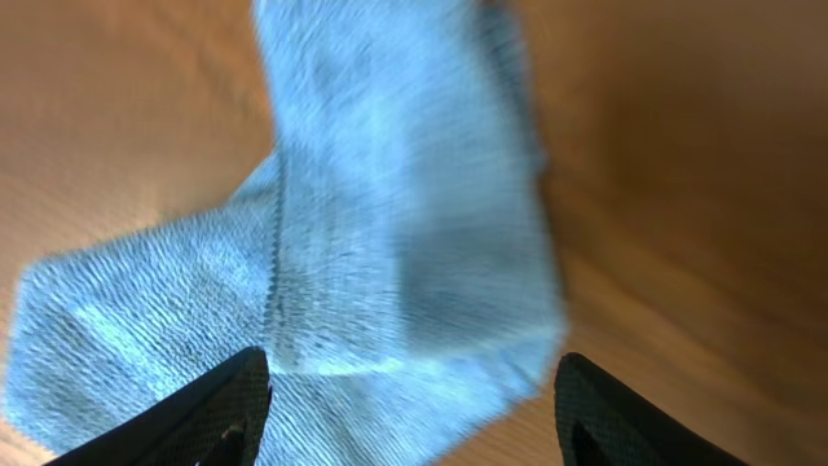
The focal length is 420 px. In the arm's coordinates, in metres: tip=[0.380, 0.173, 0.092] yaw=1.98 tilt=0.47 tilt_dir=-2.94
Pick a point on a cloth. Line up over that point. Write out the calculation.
Cloth: at (366, 266)
Where the gripper would land: (388, 314)
Offset right in the picture ≈ -0.010 m
Offset up in the picture ≈ 0.022 m
Picture right, in the arm's axes = (cos(yaw), sin(yaw)) = (cos(1.98), sin(1.98)) = (-0.398, 0.917)
Picture up, in the arm's axes = (-sin(yaw), cos(yaw)) = (-0.917, -0.398)
Move = offset right × picture right + offset up × picture up = -0.010 × (-0.398, 0.917) + 0.022 × (-0.917, -0.398) = (-0.016, -0.018) m
New position = tip + move = (0.380, 0.173) + (-0.016, -0.018) = (0.364, 0.155) m
Length of the move = √((-0.016)² + (-0.018)²) = 0.024 m
Lined up before moving (within 0.02 m)? 0.024 ≥ 0.02, so no
